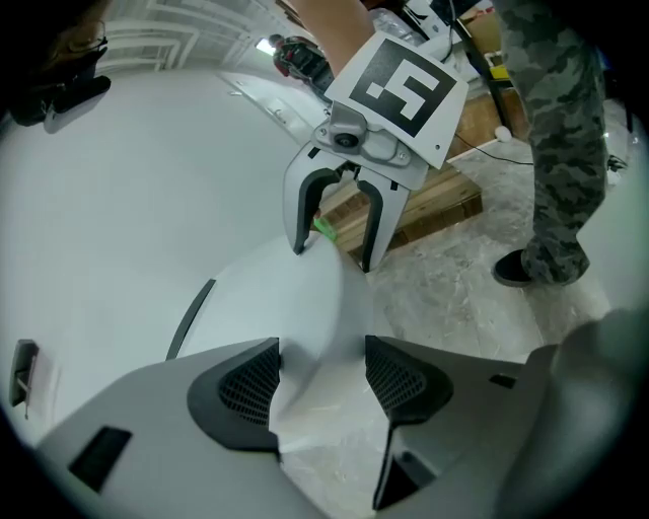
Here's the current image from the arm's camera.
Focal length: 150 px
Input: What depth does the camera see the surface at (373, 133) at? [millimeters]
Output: 92
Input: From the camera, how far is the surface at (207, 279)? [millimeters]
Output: 572
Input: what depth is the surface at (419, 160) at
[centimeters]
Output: 10.2
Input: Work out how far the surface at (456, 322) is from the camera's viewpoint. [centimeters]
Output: 35.6
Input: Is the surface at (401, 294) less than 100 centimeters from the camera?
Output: yes
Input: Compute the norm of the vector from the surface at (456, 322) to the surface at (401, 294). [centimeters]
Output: 21.8
